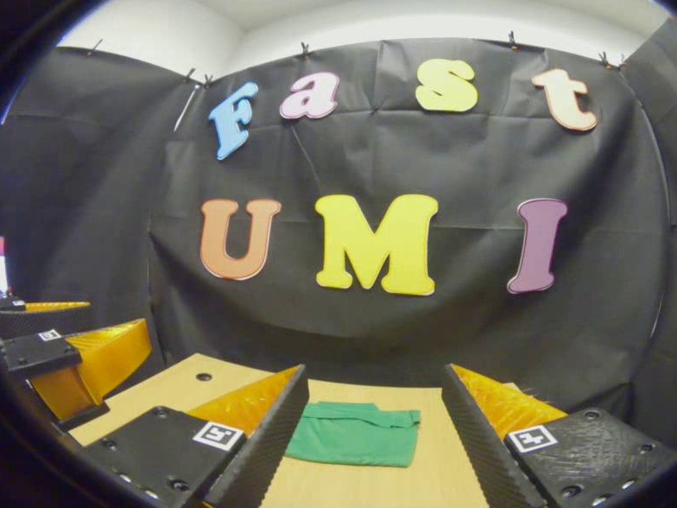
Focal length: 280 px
Along the camera's viewing axis, the folded shirt seen at 353,444 is 0.476 meters out.
From the viewpoint of this photo, the spot at 503,170 is 0.654 meters away.
Measured from the camera, the farther of the spot at 272,193 and the spot at 208,89 is the spot at 208,89.
From where the picture was taken, the spot at 490,288 is about 0.679 meters away.
Of the spot at 538,301 and the spot at 300,136, the lower depth value goes to the spot at 538,301.
